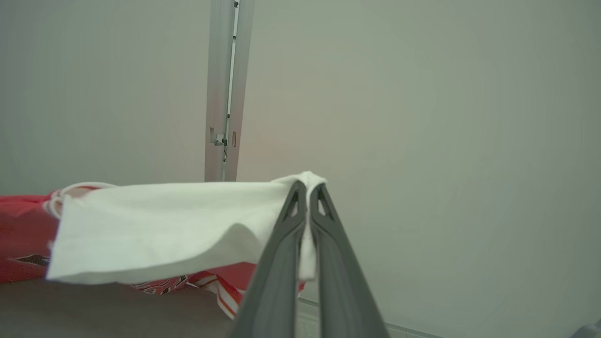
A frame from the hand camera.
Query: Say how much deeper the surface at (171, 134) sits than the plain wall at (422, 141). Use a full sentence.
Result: Along the optical axis, the surface at (171, 134) is offset behind the plain wall at (422, 141) by 0.083 m.
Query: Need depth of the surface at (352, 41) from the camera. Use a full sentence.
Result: By my estimate, the surface at (352, 41) is 0.369 m from the camera.
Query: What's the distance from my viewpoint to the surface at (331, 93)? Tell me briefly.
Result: The depth of the surface at (331, 93) is 0.396 m.
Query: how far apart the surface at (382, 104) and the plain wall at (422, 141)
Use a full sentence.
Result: The straight-line distance between the surface at (382, 104) and the plain wall at (422, 141) is 0.093 m.
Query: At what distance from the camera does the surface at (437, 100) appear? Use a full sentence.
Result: The picture puts the surface at (437, 100) at a depth of 0.369 m.
